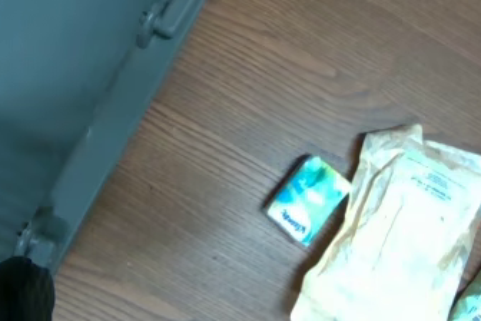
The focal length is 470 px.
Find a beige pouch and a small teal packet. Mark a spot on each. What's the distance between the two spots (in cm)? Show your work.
Beige pouch: at (381, 284), depth ≈ 43.6 cm
Small teal packet: at (314, 191), depth ≈ 44.0 cm
Gap in the image plane ≈ 10.8 cm
Depth gap = 44.0 - 43.6 = 0.4 cm
Straight-line distance = sqrt(gap in the image plane^2 + depth gap^2) = sqrt(10.8^2 + 0.4^2) = 10.8 cm
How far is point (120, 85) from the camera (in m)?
0.188
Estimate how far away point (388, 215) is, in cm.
44.1
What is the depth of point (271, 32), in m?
0.486
